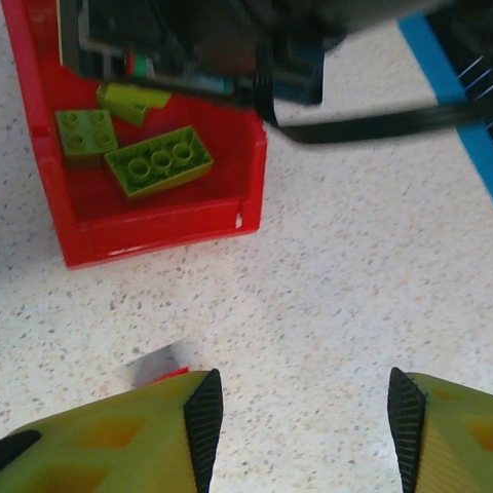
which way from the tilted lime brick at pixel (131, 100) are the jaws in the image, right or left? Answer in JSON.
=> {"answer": "right"}
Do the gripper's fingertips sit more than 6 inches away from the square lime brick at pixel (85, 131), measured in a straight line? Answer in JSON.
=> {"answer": true}
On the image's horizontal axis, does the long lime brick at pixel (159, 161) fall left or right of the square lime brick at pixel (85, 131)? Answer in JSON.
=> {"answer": "right"}
